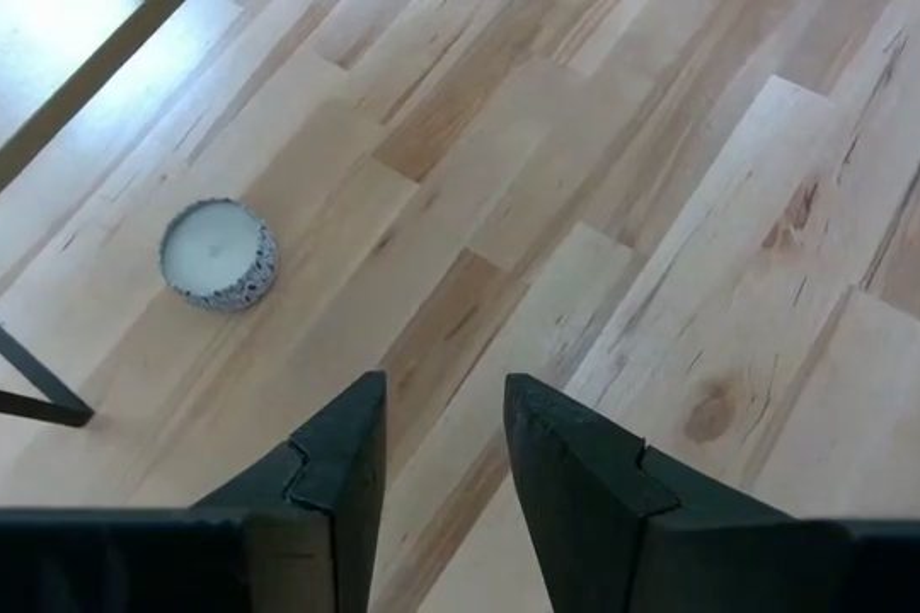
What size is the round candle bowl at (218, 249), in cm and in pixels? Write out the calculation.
Physical size ≈ 6.5 cm
Edges: (159, 255), (275, 255)
Size in pixels = 275 − 159 = 116 px
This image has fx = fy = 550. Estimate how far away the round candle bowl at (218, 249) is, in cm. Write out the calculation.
Distance = focal length × physical size / size in pixels = 550 × 6.5 / 116 = 30.8 cm
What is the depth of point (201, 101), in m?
0.372
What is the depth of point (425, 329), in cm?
30.5
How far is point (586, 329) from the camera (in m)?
0.294
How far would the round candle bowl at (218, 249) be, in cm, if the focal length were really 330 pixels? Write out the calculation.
Distance = focal length × physical size / size in pixels = 330 × 6.5 / 116 = 18.5 cm
